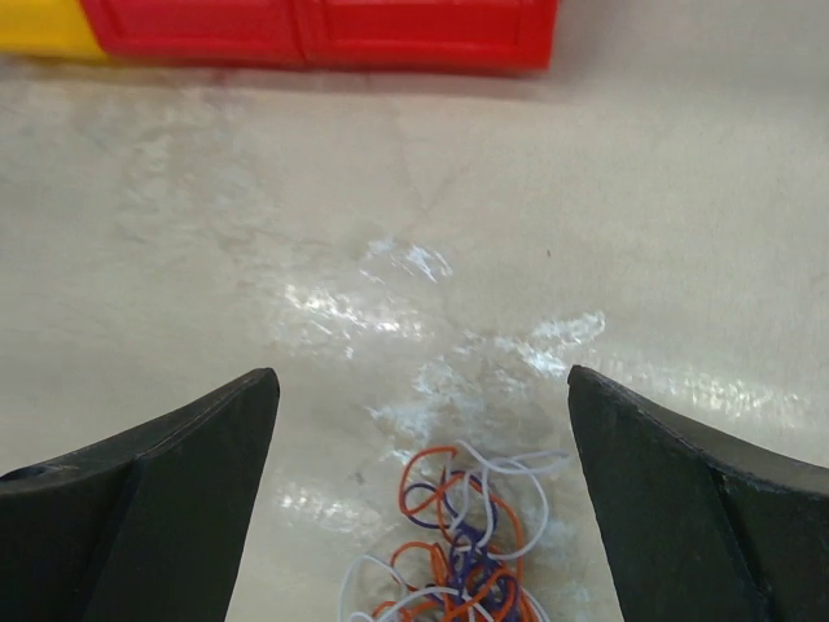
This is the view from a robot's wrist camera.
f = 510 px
Q: Work out how far left or right the yellow bin at (35, 26) is from the claw.
A: Left by 213 mm.
Q: From the fingertips, how far forward (along the gripper axis) is the yellow bin at (35, 26)?
A: 219 mm.
